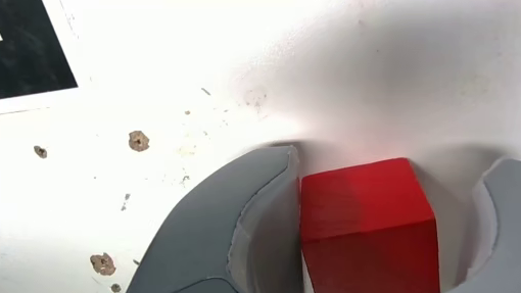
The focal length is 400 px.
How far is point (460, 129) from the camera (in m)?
0.140
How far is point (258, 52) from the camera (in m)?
0.129
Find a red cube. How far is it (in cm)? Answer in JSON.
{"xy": [369, 222], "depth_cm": 11.8}
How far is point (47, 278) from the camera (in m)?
0.180
